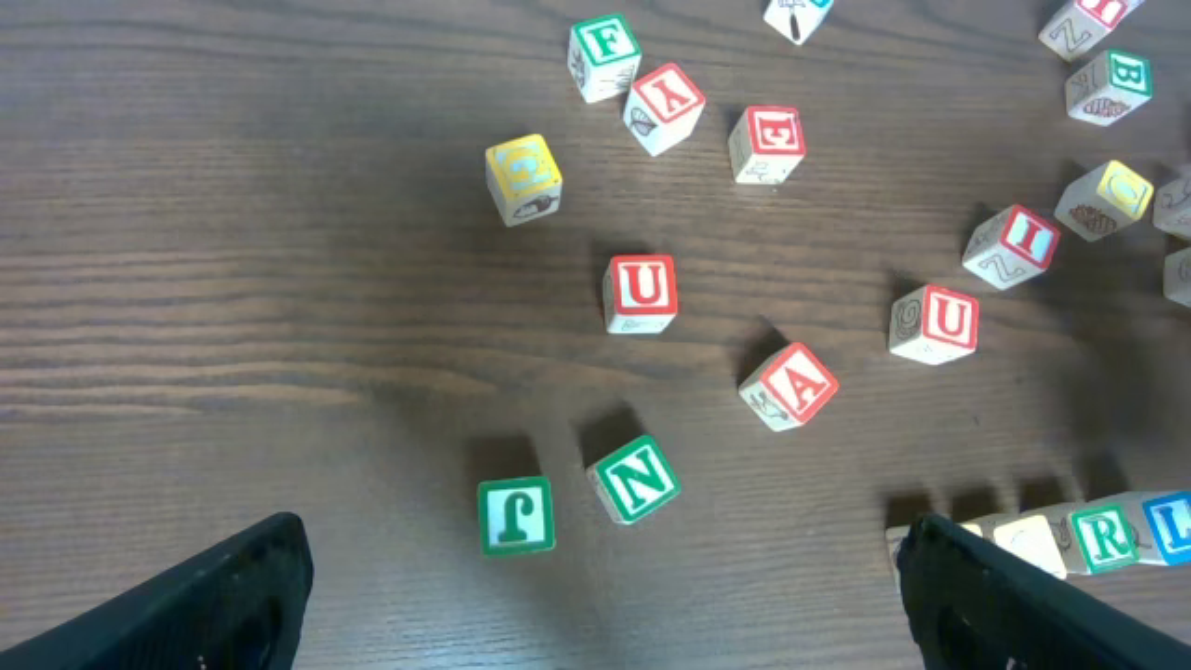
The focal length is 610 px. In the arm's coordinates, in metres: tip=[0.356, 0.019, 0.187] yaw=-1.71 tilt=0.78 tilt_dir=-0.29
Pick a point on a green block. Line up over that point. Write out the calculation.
Green block: pixel (514, 499)
Where the gripper would land: (537, 539)
Gap right in the picture ≈ -0.010 m
Gap up in the picture ≈ 0.016 m
Picture right, in the arm's axes = (cos(yaw), sin(yaw)) = (cos(-1.71), sin(-1.71)) = (-0.139, -0.990)
Picture up, in the arm's axes = (-sin(yaw), cos(yaw)) = (0.990, -0.139)
Move = gap right × picture right + gap up × picture up = -0.010 × (-0.139, -0.990) + 0.016 × (0.990, -0.139) = (0.017, 0.008) m
New position = tip + move = (0.356, 0.019) + (0.017, 0.008) = (0.373, 0.027) m
Length of the move = √(0.017² + 0.008²) = 0.019 m
Lined up before moving (within 0.02 m)? 0.019 < 0.02, so yes
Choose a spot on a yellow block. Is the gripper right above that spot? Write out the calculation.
Yellow block: pixel (1123, 188)
Where the gripper would land: (537, 539)
Gap right in the picture ≈ 0.329 m
Gap up in the picture ≈ 0.195 m
Picture right, in the arm's axes = (cos(yaw), sin(yaw)) = (cos(-1.71), sin(-1.71)) = (-0.139, -0.990)
Picture up, in the arm's axes = (-sin(yaw), cos(yaw)) = (0.990, -0.139)
Move = gap right × picture right + gap up × picture up = 0.329 × (-0.139, -0.990) + 0.195 × (0.990, -0.139) = (0.147, -0.353) m
New position = tip + move = (0.356, 0.019) + (0.147, -0.353) = (0.503, -0.334) m
Length of the move = √(0.147² + (-0.353)²) = 0.382 m
Lined up (within 0.02 m)? 0.382 ≥ 0.02, so no
